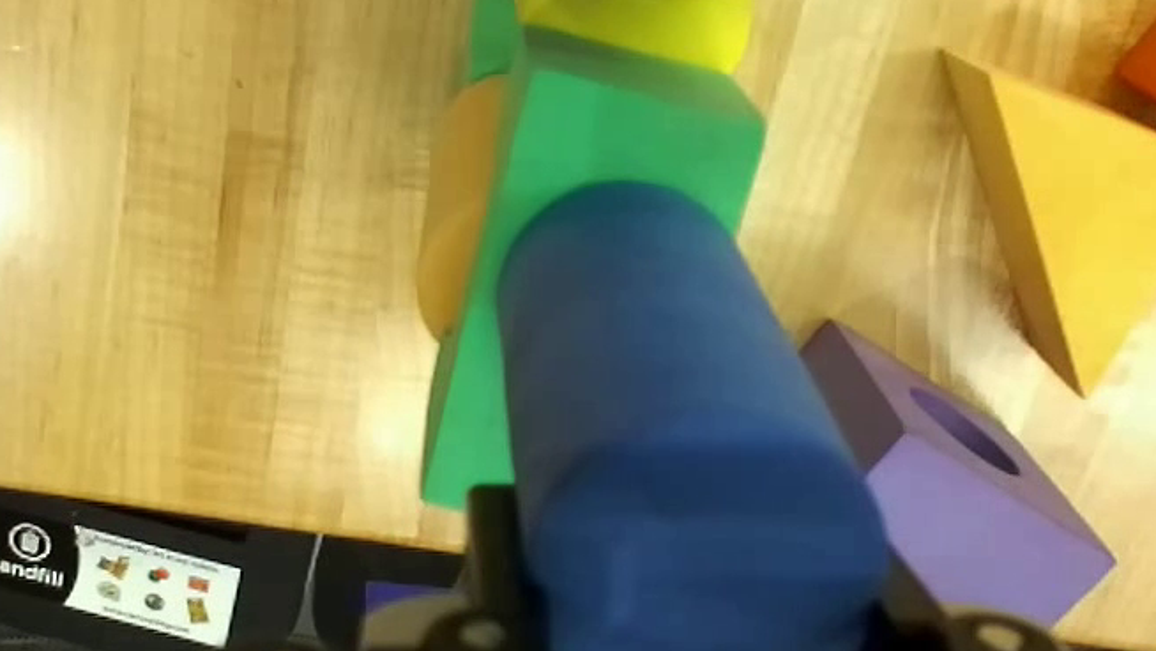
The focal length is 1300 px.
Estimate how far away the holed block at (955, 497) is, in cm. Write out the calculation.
Physical size ≈ 10.7 cm
Edges: (813, 334), (1060, 616)
Apparent size = √((1060 − 813)² + (616 − 334)²) = 375 px
Depth = focal length × physical size / apparent size = 1300 × 10.7 / 375 = 37.1 cm
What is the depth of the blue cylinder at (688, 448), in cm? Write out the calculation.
Physical size ≈ 3.6 cm
Edges: (518, 499), (827, 408)
Apparent size = √((827 − 518)² + (499 − 408)²) = 322 px
Depth = focal length × physical size / apparent size = 1300 × 3.6 / 322 = 14.5 cm
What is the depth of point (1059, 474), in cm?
42.7
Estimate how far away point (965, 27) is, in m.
0.364
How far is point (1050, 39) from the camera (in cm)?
36.4
